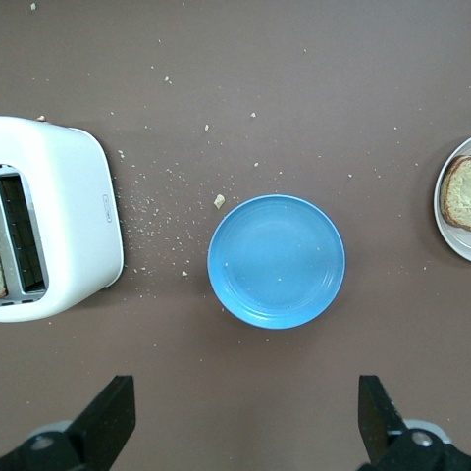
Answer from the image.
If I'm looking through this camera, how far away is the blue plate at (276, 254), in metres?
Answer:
0.566
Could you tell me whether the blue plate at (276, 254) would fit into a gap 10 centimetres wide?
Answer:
No
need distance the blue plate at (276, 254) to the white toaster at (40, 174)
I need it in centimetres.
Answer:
31.5
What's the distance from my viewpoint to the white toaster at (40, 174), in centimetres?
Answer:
39.4
